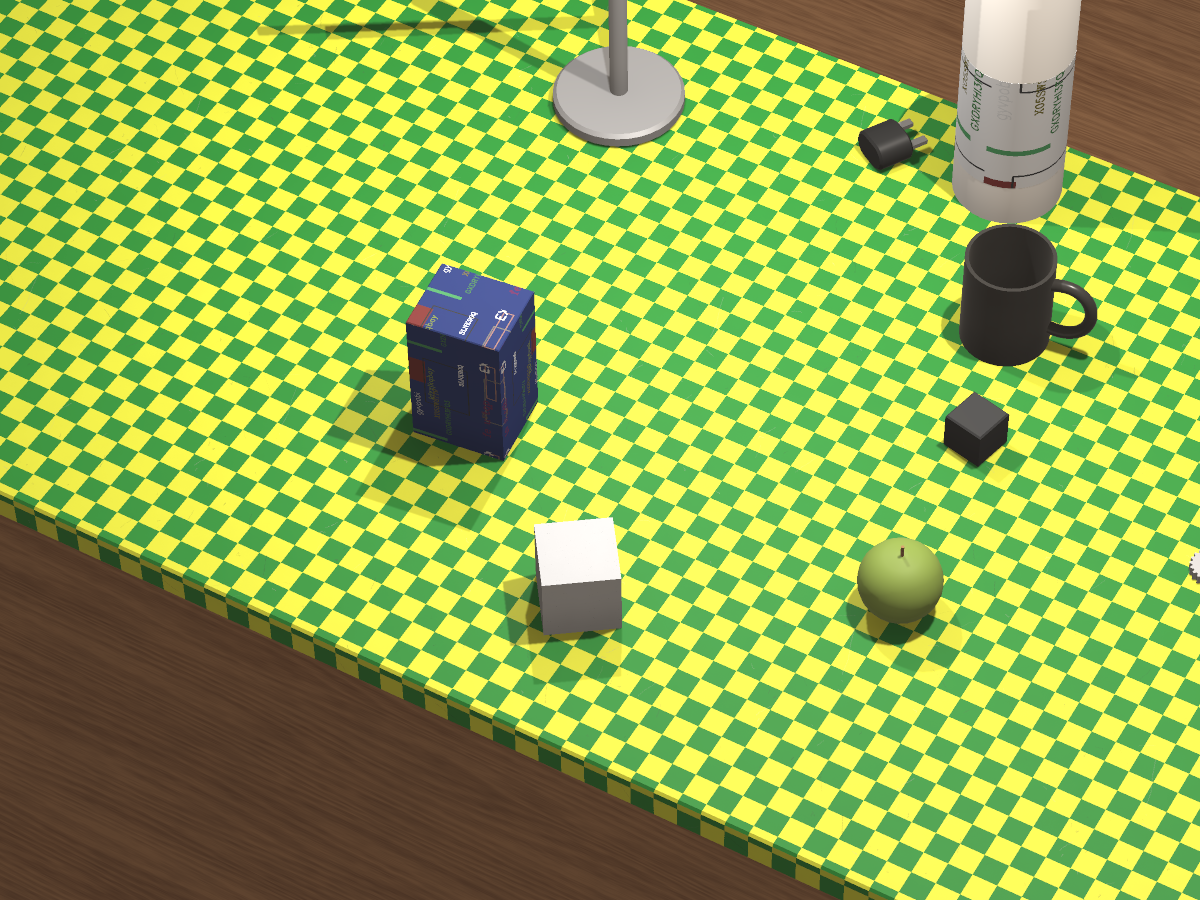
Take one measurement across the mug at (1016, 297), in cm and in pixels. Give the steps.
Physical span ≈ 10.6 cm
Edge pixels: (984, 229), (1042, 352)
Span in pixels = √((1042 − 984)² + (352 − 229)²) = 136 px
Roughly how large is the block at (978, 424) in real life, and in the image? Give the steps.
Physical span ≈ 4.5 cm
Edge pixels: (959, 454), (992, 404)
Span in pixels = √((992 − 959)² + (454 − 404)²) = 60 px
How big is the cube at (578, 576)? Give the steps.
Physical span ≈ 8.0 cm
Edge pixels: (573, 521), (583, 631)
Span in pixels = √((583 − 573)² + (631 − 521)²) = 110 px
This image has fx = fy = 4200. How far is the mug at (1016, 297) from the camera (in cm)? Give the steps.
Depth = focal length × physical span / span in pixels = 4200 × 10.6 / 136 = 327.4 cm
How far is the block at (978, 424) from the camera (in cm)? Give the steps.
Depth = focal length × physical span / span in pixels = 4200 × 4.5 / 60 = 315.0 cm
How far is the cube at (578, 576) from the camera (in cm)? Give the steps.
Depth = focal length × physical span / span in pixels = 4200 × 8.0 / 110 = 305.5 cm
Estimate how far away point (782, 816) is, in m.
2.96
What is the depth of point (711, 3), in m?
4.53
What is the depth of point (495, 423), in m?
3.15
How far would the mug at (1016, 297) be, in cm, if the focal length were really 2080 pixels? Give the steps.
Depth = focal length × physical span / span in pixels = 2080 × 10.6 / 136 = 162.1 cm
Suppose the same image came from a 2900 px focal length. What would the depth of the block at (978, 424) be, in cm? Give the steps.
Depth = focal length × physical span / span in pixels = 2900 × 4.5 / 60 = 217.5 cm
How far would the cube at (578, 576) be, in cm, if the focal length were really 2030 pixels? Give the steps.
Depth = focal length × physical span / span in pixels = 2030 × 8.0 / 110 = 147.6 cm
